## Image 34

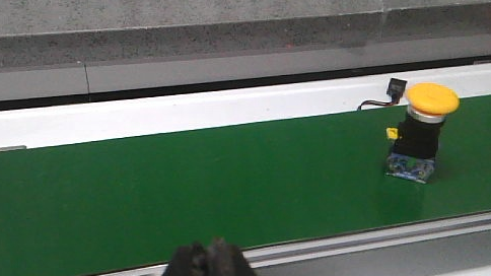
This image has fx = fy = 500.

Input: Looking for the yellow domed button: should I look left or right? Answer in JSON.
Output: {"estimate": "right"}
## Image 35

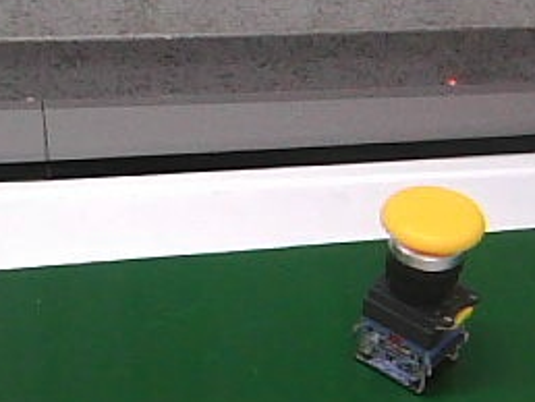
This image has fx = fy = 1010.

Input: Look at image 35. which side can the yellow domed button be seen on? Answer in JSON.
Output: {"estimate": "right"}
